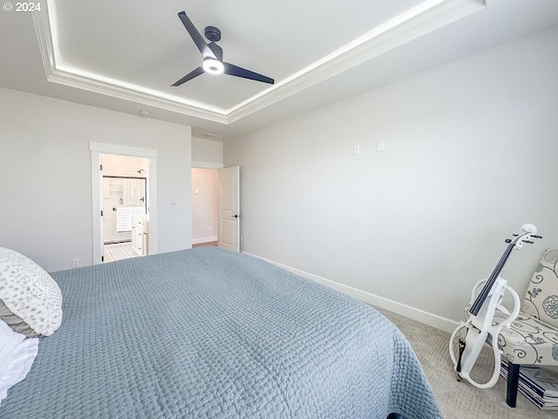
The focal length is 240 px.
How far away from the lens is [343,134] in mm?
3078

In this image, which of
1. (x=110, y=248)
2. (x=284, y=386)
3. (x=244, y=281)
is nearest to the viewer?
(x=284, y=386)

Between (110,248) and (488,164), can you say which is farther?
(110,248)

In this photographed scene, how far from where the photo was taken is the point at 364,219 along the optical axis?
291 centimetres

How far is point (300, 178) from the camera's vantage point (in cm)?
369

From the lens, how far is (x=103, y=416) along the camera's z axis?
0.62 metres

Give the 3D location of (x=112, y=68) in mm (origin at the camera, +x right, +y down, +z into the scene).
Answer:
(-1871, -1586, 2656)

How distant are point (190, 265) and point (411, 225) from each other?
223 cm

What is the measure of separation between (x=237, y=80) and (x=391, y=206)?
7.75 feet

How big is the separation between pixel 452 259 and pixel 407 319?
0.80 meters

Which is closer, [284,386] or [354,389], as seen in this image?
[284,386]

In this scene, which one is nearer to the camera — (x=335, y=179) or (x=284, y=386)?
(x=284, y=386)

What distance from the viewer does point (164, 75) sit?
281 cm

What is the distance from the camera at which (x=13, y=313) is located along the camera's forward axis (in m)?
0.89

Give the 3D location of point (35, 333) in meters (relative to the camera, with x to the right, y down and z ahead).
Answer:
(-0.96, 0.48, 0.93)

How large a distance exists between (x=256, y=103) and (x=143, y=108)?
64.3 inches

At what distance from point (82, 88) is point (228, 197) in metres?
2.86

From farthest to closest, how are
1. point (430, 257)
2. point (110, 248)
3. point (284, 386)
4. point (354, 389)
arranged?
1. point (110, 248)
2. point (430, 257)
3. point (354, 389)
4. point (284, 386)

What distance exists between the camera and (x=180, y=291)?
56.1 inches

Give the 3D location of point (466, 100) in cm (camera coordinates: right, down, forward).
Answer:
(169, -98, 213)

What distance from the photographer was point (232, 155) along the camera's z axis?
513cm

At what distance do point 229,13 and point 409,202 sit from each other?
7.88ft

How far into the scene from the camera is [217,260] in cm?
202
